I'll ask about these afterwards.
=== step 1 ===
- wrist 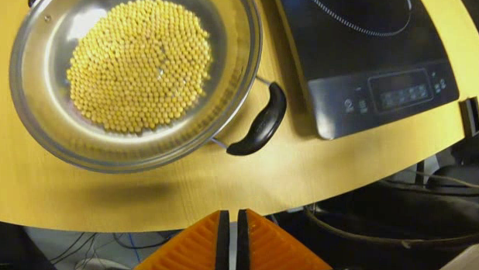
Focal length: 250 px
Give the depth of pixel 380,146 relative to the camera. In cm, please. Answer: 27.7 cm.
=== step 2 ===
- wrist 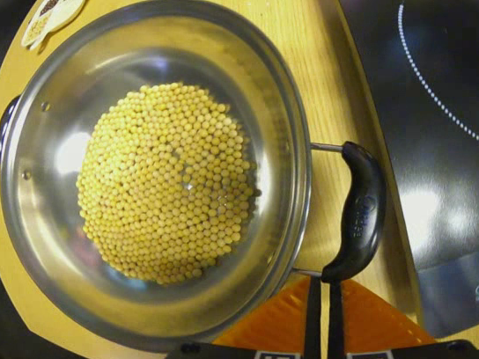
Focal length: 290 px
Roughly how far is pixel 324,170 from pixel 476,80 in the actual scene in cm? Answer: 13.0 cm.
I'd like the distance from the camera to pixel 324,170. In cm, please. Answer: 19.0 cm.
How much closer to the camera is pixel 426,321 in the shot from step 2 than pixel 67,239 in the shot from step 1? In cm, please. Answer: 71.1 cm.
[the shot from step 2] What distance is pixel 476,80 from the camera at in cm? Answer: 12.2 cm.
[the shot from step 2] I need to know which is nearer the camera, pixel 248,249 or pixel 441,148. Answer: Pixel 441,148.
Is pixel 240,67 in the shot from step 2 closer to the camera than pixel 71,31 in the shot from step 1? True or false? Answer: True.
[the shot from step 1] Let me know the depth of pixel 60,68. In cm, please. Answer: 21.8 cm.
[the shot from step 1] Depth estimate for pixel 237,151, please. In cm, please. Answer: 20.5 cm.
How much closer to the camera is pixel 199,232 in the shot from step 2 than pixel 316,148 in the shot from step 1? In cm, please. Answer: 6.9 cm.
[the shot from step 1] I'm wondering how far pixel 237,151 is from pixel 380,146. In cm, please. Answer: 19.2 cm.
